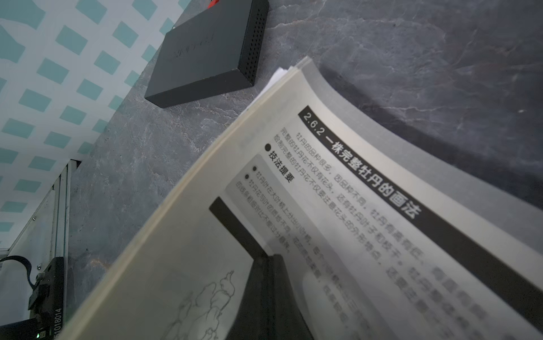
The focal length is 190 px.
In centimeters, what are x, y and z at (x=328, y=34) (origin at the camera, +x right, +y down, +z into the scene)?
(5.0, -10.0, 15.7)

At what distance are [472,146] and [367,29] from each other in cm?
10.0

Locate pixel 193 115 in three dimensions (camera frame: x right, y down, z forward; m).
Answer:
(-0.086, -0.054, 0.221)

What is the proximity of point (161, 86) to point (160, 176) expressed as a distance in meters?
0.10

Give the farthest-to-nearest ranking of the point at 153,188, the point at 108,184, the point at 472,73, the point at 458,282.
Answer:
the point at 108,184
the point at 153,188
the point at 472,73
the point at 458,282

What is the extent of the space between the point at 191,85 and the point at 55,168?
1.406ft

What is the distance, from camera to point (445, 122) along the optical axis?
4.01 inches

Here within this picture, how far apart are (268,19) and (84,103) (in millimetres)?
392

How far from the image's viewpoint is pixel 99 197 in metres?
0.29

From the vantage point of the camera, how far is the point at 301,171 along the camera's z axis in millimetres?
105

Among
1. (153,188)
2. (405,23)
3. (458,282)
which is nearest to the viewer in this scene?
(458,282)

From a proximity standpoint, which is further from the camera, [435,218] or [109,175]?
[109,175]

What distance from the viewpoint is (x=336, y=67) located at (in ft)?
0.47

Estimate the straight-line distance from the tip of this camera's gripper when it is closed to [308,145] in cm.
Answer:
6.6

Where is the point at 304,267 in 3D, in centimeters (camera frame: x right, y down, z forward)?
(1.8, 4.6, 9.2)

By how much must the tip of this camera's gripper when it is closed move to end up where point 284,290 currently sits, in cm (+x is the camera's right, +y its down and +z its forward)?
(0.6, -0.8, -2.5)

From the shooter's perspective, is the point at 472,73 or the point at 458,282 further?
the point at 472,73

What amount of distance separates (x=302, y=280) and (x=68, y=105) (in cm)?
49.5

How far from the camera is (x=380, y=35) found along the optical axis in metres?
0.13

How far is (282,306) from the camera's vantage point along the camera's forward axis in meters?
0.06

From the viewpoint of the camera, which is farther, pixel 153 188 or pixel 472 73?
pixel 153 188

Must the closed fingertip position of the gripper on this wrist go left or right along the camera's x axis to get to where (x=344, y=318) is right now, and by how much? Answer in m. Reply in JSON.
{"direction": "right", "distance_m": 0.032}

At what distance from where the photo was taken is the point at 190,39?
0.736 ft

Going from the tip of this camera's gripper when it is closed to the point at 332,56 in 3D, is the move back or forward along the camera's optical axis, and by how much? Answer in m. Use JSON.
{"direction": "forward", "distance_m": 0.054}

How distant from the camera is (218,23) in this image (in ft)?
0.66

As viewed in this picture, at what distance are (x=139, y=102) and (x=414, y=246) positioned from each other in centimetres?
37.9

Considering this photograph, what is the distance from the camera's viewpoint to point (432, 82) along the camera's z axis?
0.361 feet
